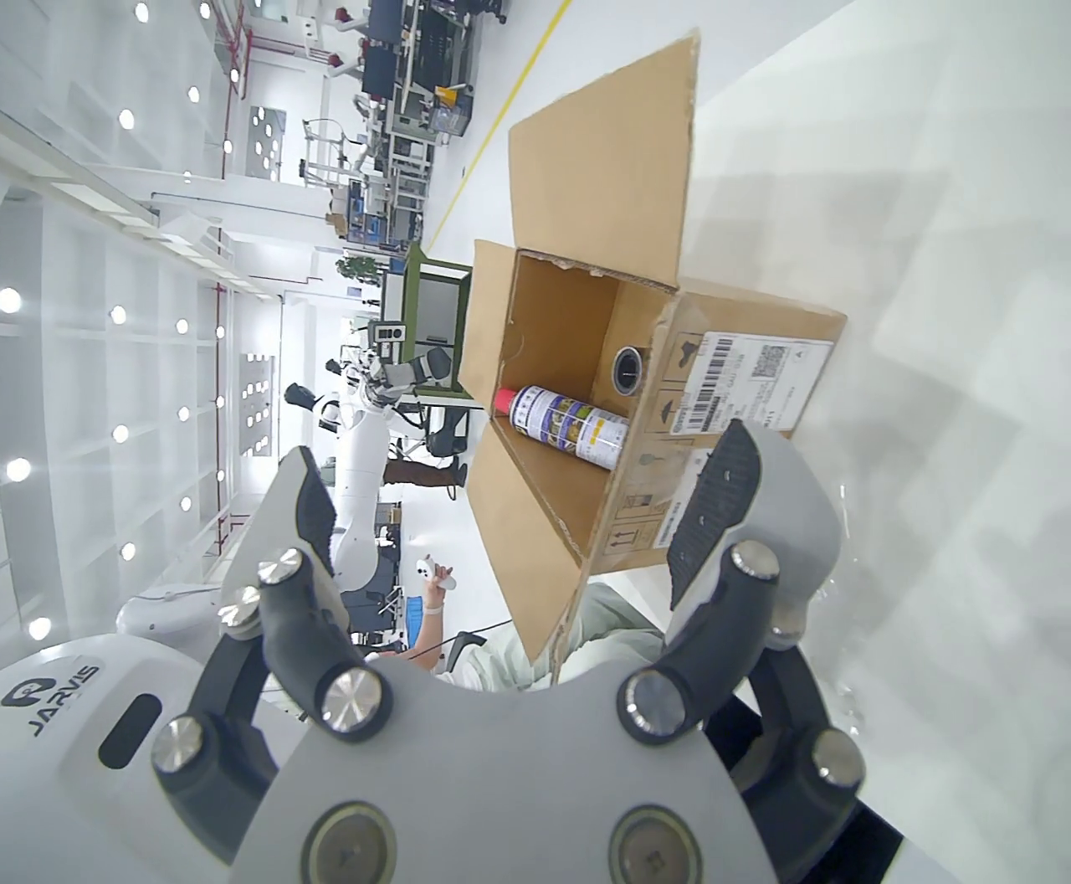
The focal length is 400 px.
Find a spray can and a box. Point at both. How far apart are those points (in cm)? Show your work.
Spray can: pixel (586, 431), depth: about 46.3 cm
Box: pixel (715, 348), depth: about 26.5 cm
Offset in the image plane: about 8.3 cm
Depth offset = 46.3 - 26.5 = 19.8 cm
Distance = sqrt(offset in the image plane^2 + depth offset^2) = sqrt(8.3^2 + 19.8^2) = 21.5 cm
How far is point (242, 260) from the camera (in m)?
6.088
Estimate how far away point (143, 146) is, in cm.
436.1
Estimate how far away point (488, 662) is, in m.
1.020
